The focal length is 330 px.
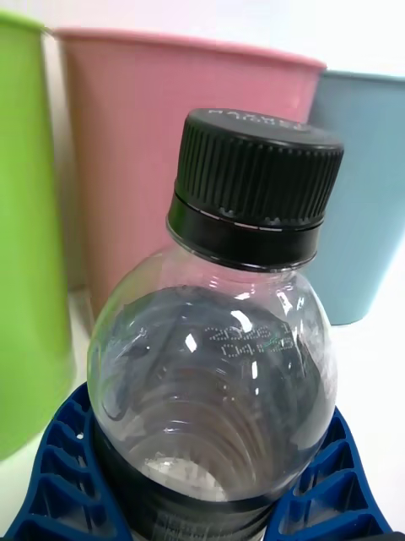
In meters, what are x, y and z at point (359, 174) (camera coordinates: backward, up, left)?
(-0.264, 0.078, -0.127)

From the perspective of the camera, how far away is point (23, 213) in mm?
153

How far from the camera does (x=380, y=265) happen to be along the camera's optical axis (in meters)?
0.321

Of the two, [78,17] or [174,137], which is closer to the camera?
[174,137]

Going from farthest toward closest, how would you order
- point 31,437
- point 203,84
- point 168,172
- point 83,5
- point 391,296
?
point 391,296
point 83,5
point 31,437
point 168,172
point 203,84

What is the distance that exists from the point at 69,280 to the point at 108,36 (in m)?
0.258

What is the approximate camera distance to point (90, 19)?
252mm

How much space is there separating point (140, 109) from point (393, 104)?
18.9 centimetres

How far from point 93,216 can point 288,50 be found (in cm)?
30.2

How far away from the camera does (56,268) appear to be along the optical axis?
0.195 metres

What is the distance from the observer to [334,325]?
348 millimetres

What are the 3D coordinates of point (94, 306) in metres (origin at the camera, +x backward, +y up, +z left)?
(-0.256, -0.026, 0.083)

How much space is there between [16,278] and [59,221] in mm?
48

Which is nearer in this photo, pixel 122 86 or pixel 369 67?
pixel 122 86

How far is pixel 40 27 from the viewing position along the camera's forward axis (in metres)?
0.142

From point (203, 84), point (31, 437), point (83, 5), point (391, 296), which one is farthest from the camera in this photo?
point (391, 296)

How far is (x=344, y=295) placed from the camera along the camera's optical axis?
0.327 meters

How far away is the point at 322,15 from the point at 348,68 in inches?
3.16

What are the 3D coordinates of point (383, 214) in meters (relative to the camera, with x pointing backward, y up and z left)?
(-0.283, 0.050, -0.157)

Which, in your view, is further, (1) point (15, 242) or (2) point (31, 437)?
(2) point (31, 437)

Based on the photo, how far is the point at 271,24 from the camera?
0.332 metres

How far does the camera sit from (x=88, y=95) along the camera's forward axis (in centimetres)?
16.8
